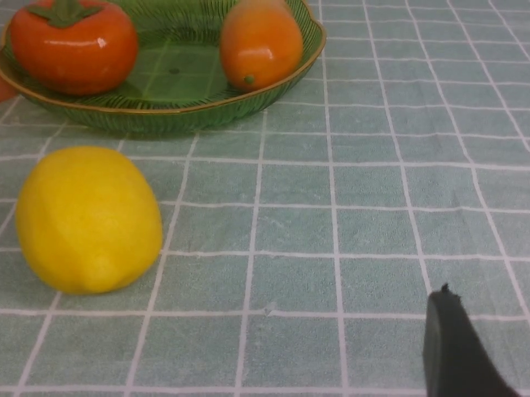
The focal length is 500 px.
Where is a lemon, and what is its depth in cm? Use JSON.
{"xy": [86, 218], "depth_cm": 23.1}
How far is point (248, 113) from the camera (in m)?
0.368
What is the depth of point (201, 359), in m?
0.235
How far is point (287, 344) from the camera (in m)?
0.242
